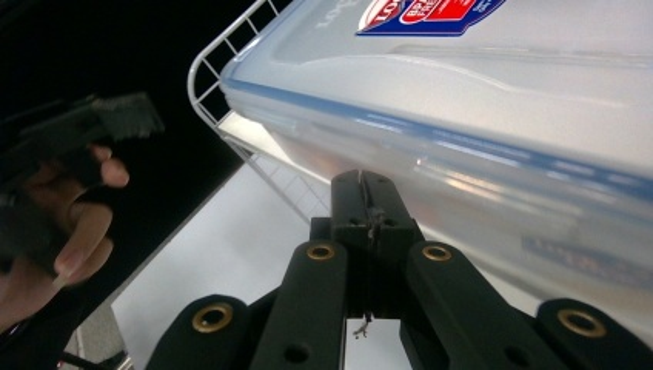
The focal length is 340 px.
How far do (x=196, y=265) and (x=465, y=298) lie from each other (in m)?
0.488

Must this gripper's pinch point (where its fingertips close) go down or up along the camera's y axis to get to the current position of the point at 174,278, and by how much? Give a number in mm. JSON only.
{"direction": "down", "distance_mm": 131}

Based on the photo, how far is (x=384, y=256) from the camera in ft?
0.261

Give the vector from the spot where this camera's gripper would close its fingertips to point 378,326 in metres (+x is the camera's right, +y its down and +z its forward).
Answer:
(0.042, 0.131, 0.212)

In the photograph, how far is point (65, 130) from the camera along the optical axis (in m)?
0.198

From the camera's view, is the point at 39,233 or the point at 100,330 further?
the point at 100,330

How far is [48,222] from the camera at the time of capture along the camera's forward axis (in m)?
0.224

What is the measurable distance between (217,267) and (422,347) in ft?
1.445

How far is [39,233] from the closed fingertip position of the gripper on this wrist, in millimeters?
222

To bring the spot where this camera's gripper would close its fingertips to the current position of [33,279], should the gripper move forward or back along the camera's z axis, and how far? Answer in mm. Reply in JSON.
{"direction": "forward", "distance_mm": 109}

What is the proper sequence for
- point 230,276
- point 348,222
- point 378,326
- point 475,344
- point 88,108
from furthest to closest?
1. point 230,276
2. point 378,326
3. point 88,108
4. point 348,222
5. point 475,344

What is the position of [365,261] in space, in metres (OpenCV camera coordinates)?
(0.010, 0.019, 0.081)

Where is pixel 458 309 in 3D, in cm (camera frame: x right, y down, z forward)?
(2.2, 2.1, 5.6)

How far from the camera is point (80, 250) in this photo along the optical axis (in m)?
0.225

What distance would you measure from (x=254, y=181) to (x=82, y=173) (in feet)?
1.070

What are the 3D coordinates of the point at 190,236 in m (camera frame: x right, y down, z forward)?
(-0.217, 0.083, 0.535)

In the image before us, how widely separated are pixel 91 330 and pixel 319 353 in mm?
1929

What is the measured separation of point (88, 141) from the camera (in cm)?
20.8

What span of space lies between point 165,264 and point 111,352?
1211 mm

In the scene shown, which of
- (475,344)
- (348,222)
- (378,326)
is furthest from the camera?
(378,326)

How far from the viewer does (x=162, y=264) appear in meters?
0.524

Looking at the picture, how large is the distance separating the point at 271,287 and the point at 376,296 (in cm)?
34.5

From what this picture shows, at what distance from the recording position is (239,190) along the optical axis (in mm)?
550

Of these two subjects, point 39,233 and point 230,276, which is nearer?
point 39,233

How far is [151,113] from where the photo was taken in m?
0.200

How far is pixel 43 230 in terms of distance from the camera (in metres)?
0.219

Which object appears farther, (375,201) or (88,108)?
(88,108)
